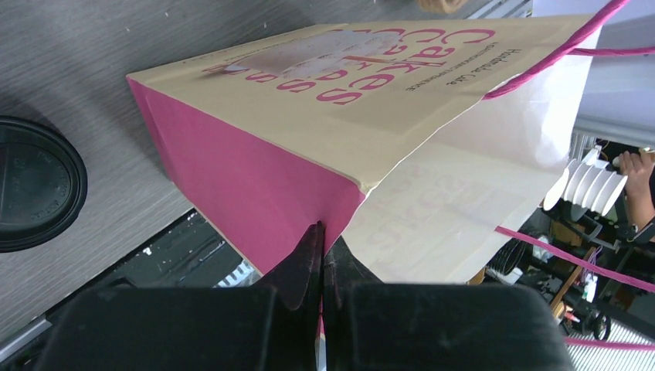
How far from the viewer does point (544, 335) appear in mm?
31

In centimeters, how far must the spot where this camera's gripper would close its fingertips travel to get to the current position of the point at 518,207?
17.7

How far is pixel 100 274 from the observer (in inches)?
13.08

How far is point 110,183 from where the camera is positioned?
307 millimetres

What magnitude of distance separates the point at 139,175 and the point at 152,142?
3.4 centimetres

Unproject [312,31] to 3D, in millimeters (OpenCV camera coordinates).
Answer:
(-15, -158, 337)

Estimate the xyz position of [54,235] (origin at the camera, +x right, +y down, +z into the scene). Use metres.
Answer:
(-0.205, 0.036, 0.248)

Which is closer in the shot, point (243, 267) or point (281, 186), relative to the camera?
point (281, 186)

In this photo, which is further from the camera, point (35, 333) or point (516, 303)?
point (35, 333)

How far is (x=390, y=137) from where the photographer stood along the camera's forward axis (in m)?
0.11

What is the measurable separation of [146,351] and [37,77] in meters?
0.31

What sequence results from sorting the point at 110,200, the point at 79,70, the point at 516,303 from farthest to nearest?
the point at 110,200 > the point at 79,70 > the point at 516,303

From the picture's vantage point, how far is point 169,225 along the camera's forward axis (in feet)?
1.18

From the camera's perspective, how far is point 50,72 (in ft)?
0.83

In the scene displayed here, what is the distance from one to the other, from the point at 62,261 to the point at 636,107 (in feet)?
2.96

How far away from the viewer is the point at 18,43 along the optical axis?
0.24 meters

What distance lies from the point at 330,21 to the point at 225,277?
339 millimetres

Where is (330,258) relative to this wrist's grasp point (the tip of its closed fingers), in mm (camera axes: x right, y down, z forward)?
(3, 3, -49)

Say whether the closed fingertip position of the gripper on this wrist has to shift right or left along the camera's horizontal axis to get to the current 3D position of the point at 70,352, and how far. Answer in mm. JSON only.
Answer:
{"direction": "left", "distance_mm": 21}

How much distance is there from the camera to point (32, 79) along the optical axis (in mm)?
248

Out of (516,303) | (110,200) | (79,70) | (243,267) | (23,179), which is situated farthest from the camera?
(243,267)

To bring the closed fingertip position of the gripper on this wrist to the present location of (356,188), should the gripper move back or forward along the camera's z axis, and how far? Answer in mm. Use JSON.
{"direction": "back", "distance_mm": 53}

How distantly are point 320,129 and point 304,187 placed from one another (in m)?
0.02

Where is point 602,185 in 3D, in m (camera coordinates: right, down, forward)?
(0.548, -0.005, 0.656)

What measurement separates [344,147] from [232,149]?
6.5 cm

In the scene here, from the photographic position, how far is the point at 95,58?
26.7cm

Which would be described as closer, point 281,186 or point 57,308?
point 281,186
